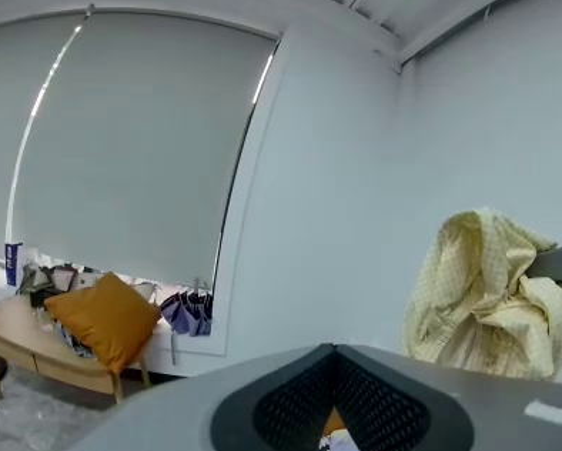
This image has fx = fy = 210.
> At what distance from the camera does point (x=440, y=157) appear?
40.1 in
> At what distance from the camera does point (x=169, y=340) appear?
45.1 in
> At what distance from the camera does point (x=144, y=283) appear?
49.4 in
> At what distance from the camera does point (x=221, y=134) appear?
53.2 in
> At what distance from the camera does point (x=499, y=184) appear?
25.3 in
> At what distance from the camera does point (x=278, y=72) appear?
50.2 in
